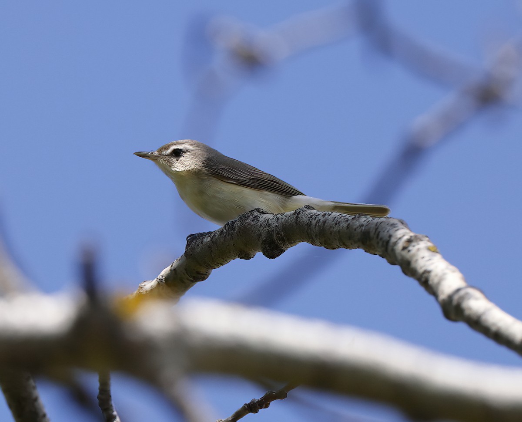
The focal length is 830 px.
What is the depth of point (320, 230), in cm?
25.1
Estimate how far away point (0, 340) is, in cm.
17.1
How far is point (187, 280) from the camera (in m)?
0.30
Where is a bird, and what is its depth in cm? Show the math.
Position in the image: (236, 185)
Edge pixels: (134, 154), (386, 214)
Size in the image = sqrt((386 - 134)**2 + (214 - 154)**2) = 259 px
Real size ~ 11.8 cm
Depth = focal length * real size / size in the image = 830 * 11.8 / 259 = 37.8 cm
